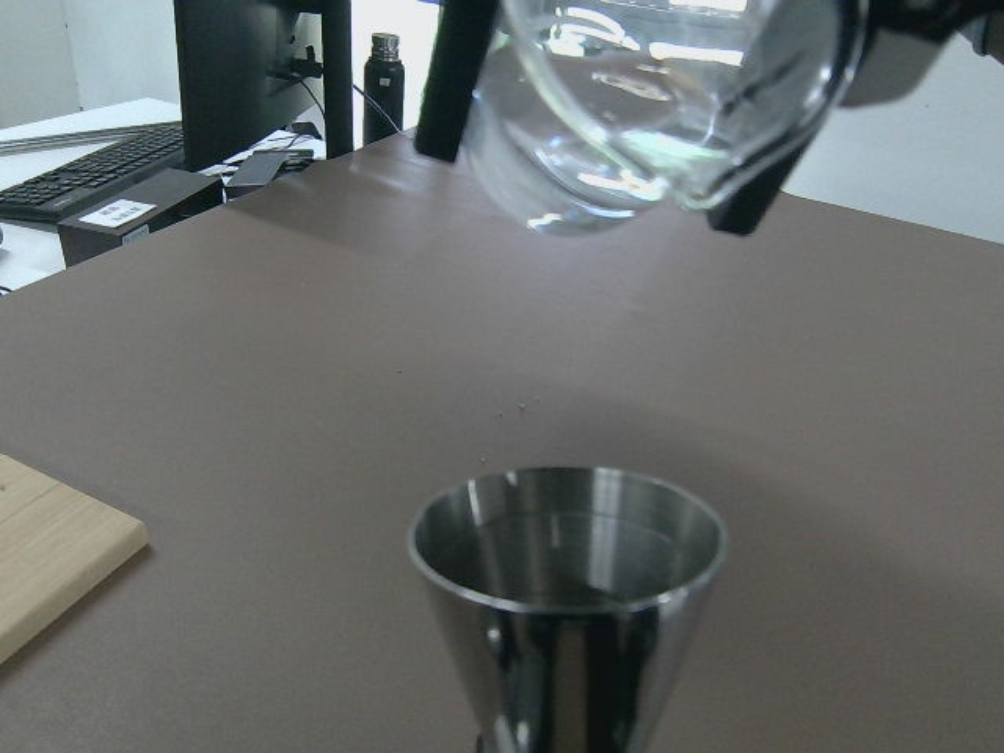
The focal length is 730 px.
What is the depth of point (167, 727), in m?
0.329
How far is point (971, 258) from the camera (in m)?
0.999
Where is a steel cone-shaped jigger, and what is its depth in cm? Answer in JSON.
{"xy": [565, 582], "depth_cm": 14.3}
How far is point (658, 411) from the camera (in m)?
0.592
